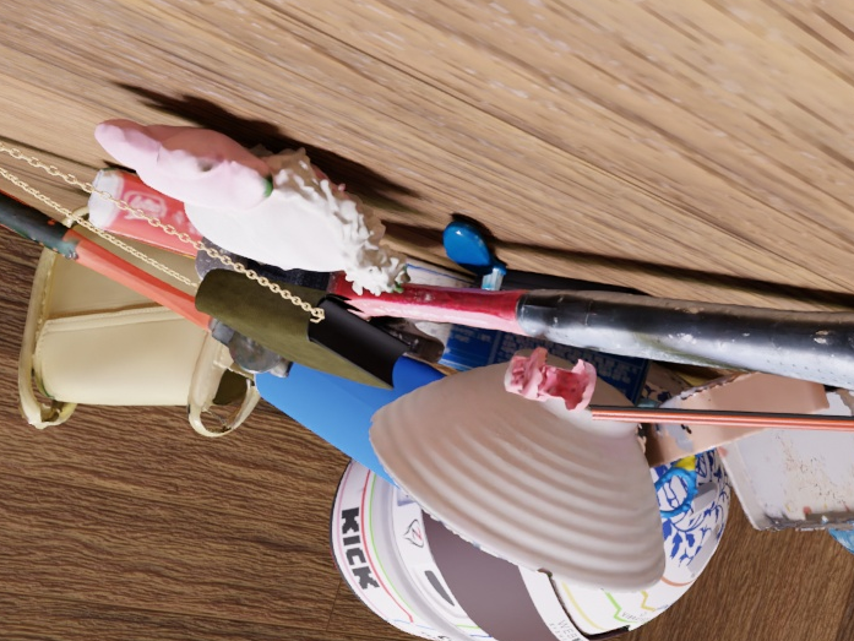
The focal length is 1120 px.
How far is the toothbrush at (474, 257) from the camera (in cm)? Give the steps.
Edge pixels: (446, 225), (504, 278)
True size across the view: about 3.6 cm
Size in the image = sqrt((504 - 446)^2 + (278 - 225)^2) = 79 px
Depth = focal length * true size / size in the image = 1120 * 3.6 / 79 = 51.0 cm
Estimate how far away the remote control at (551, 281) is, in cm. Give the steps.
Edge pixels: (483, 287), (646, 293)
True size across the view: about 8.2 cm
Size in the image = sqrt((646 - 483)^2 + (293 - 287)^2) = 163 px
Depth = focal length * true size / size in the image = 1120 * 8.2 / 163 = 56.3 cm
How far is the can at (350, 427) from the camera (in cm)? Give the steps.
Edge pixels: (256, 384), (442, 375)
True size across the view: about 12.3 cm
Size in the image = sqrt((442 - 256)^2 + (384 - 375)^2) = 186 px
Depth = focal length * true size / size in the image = 1120 * 12.3 / 186 = 74.1 cm
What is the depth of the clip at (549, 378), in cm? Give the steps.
Edge pixels: (508, 364), (594, 392)
True size across the view: about 3.7 cm
Size in the image = sqrt((594 - 508)^2 + (392 - 364)^2) = 90 px
Depth = focal length * true size / size in the image = 1120 * 3.7 / 90 = 46.0 cm
